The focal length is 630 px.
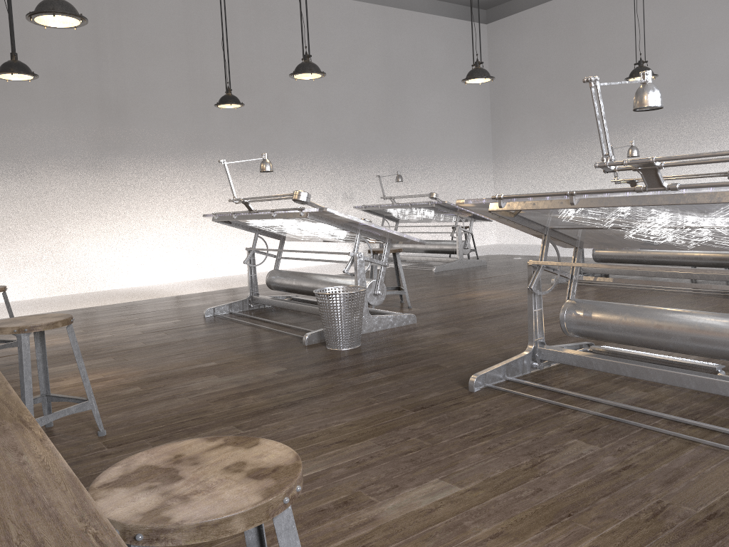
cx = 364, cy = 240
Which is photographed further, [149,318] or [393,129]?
[393,129]

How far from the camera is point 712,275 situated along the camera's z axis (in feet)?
18.3

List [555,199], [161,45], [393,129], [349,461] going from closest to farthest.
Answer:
[349,461] < [555,199] < [161,45] < [393,129]

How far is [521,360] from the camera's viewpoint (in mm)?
3205

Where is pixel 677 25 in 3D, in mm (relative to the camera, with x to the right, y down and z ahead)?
(4714, -3231, 9499)

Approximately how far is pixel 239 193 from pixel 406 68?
3.99 m

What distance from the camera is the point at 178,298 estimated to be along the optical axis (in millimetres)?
7031

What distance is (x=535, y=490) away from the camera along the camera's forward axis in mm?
1949

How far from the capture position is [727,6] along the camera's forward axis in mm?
8923

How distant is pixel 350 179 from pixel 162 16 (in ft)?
12.4

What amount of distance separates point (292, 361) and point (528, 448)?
183 centimetres

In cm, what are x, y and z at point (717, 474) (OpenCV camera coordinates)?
(111, 74, 199)

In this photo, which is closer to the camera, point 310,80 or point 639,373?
point 639,373

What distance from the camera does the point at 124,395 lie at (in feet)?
10.7

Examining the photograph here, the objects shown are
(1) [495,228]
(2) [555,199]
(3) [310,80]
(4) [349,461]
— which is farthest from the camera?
(1) [495,228]

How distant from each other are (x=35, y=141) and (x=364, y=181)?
16.5 feet

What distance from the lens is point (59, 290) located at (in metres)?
7.93

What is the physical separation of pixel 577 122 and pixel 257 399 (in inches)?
372

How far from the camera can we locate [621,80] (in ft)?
33.7

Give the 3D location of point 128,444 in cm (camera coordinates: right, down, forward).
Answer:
(-95, 82, 255)

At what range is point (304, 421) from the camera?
270 centimetres

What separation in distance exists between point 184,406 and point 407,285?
13.9 feet

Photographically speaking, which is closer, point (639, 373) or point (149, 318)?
point (639, 373)
